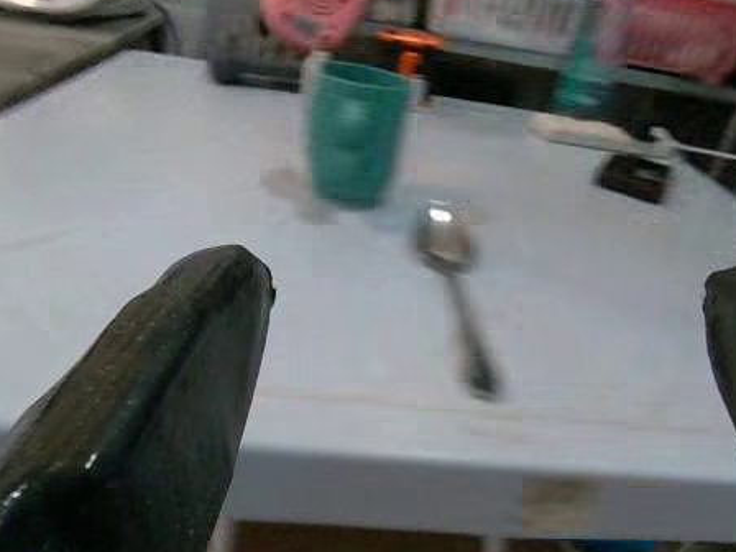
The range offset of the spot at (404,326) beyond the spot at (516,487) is 9 centimetres.
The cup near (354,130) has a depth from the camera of 46 centimetres.
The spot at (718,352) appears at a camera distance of 10 centimetres.
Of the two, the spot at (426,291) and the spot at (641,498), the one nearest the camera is the spot at (641,498).
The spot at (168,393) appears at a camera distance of 7 centimetres.
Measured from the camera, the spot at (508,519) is 28 centimetres away.
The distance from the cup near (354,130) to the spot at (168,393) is 41 centimetres.
